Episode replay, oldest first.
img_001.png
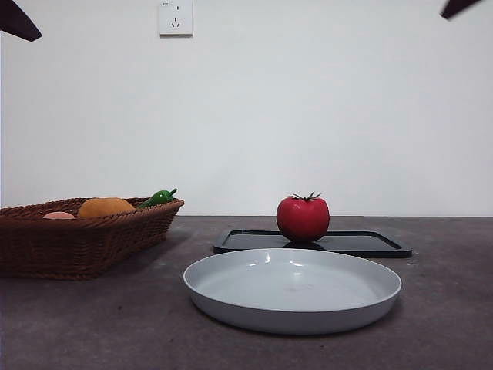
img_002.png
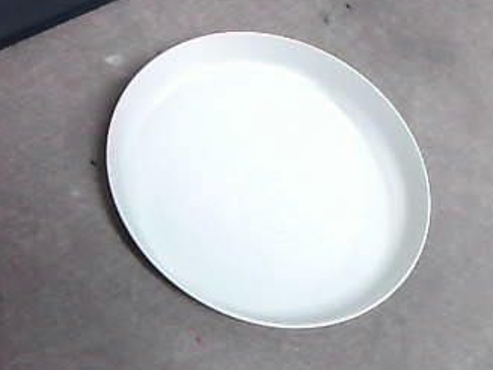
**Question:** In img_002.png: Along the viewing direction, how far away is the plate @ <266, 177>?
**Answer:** 39.6 cm

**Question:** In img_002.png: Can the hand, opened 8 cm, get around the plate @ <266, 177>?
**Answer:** nope

